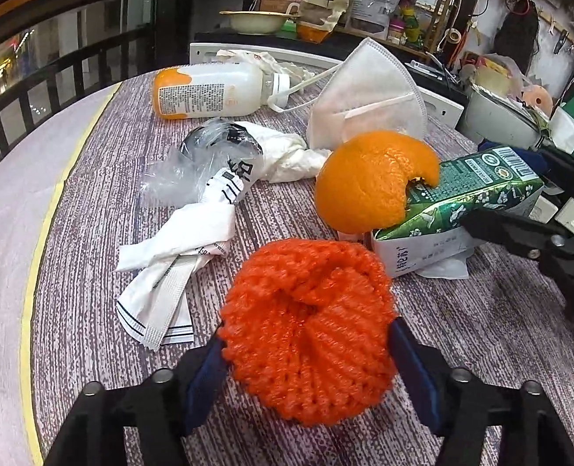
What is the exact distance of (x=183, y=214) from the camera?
124 millimetres

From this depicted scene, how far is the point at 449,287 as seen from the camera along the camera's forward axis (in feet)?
0.512

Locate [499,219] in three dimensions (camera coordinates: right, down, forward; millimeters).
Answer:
(98, -8, 97)

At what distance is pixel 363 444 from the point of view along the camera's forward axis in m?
0.091

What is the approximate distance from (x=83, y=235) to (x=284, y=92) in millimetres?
224

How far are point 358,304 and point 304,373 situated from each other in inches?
1.34

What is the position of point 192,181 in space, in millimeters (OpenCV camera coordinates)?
(-56, -31, 150)

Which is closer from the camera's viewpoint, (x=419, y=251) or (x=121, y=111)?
(x=419, y=251)

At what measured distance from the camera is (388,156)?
12.0 centimetres

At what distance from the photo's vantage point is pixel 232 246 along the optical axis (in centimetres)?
16.0

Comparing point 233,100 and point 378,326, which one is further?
point 233,100

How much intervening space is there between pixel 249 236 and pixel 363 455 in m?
0.138

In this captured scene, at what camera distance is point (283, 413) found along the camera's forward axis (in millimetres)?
84

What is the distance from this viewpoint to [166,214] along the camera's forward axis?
6.79 inches

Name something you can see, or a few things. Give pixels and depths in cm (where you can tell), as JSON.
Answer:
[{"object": "white bottle", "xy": [207, 94], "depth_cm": 23.3}, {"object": "white face mask", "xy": [365, 94], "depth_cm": 15.6}, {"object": "round purple-grey table", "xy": [92, 265], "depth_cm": 13.8}, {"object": "carton", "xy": [457, 203], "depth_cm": 11.6}, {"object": "orange peel", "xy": [369, 182], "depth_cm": 11.9}, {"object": "orange foam fruit net", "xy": [307, 331]}]

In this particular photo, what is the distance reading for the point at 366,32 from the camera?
0.630m

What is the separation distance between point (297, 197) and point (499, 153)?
0.146 meters
